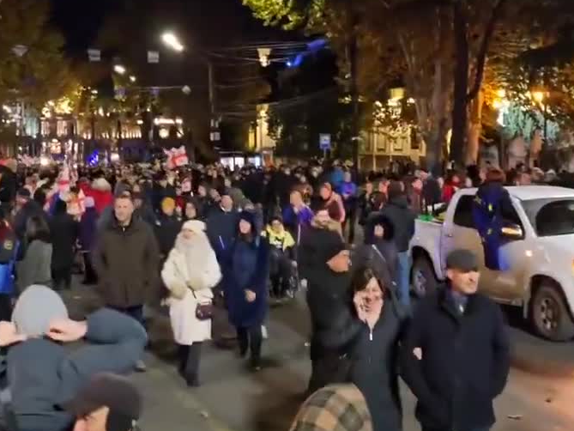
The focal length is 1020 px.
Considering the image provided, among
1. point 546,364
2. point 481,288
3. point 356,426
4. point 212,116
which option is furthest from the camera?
point 212,116

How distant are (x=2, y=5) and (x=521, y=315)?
86.7ft

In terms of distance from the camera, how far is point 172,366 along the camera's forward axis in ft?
35.2

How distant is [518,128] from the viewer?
158 ft

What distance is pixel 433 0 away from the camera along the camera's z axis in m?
33.9

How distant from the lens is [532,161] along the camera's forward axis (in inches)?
1590

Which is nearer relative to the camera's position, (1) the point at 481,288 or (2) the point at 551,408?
(2) the point at 551,408

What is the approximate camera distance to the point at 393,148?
68.0 meters

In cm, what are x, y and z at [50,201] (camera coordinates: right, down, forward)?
(-382, -23, 1651)

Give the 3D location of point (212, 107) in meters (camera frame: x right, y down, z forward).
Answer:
(-4.39, -6.34, 59.99)

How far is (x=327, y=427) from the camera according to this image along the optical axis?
345 cm

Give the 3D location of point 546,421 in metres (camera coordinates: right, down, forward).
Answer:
(2.16, 1.71, 8.54)

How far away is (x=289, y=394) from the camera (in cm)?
952

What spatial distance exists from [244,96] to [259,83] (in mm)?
1486

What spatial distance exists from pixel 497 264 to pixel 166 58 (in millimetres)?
63260

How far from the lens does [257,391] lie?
9.64 m

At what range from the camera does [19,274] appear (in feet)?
32.3

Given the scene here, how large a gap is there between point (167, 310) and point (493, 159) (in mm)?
38602

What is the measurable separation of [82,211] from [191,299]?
25.8ft

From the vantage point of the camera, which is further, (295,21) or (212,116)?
(212,116)

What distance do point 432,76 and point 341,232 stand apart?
30.4 m

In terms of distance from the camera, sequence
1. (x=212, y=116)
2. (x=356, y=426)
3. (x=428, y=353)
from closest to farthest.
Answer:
(x=356, y=426) → (x=428, y=353) → (x=212, y=116)

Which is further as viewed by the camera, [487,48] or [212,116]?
[212,116]
